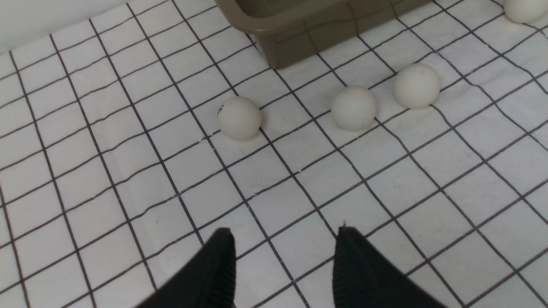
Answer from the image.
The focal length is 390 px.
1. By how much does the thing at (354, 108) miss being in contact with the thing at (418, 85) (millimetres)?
26
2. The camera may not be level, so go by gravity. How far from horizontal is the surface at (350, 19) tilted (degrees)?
76
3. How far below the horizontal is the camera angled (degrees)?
61
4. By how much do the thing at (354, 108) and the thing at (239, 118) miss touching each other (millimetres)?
63
